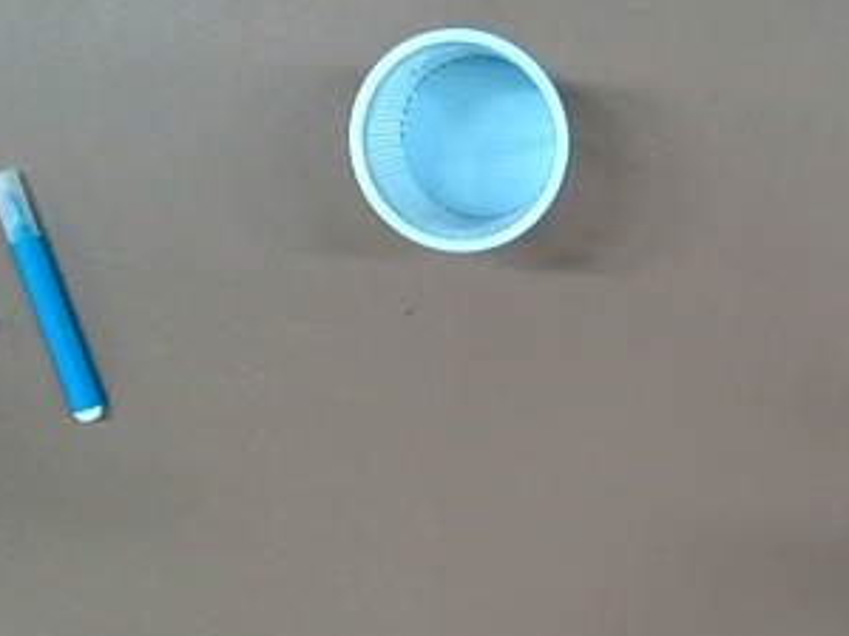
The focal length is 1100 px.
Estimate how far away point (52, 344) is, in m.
0.571
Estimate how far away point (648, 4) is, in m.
0.529
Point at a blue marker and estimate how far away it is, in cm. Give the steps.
Location: (49, 299)
Edge pixels: (0, 170), (92, 418)
Size in pixels = √((92 − 0)² + (418 − 170)²) = 265 px
Physical size ≈ 13.4 cm
Distance = focal length × physical size ÷ size in pixels = 1100 × 13.4 ÷ 265 = 55.6 cm
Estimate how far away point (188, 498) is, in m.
0.601
